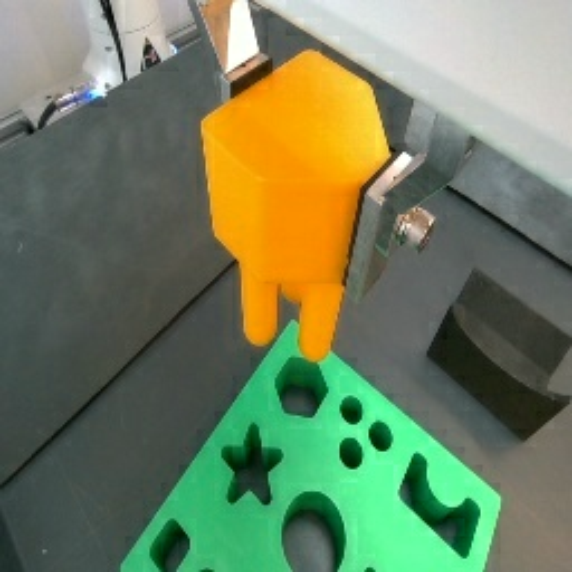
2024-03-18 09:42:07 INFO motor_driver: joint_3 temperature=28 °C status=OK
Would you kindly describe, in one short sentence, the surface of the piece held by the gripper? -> It looks smooth and plain, with no printed pattern.
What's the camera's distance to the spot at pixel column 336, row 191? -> 0.113 m.
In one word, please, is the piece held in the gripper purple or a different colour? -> Orange
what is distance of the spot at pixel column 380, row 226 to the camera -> 0.109 m.
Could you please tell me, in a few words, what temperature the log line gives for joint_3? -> 28 °C
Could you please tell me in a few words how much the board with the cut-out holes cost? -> The photo can't show that.
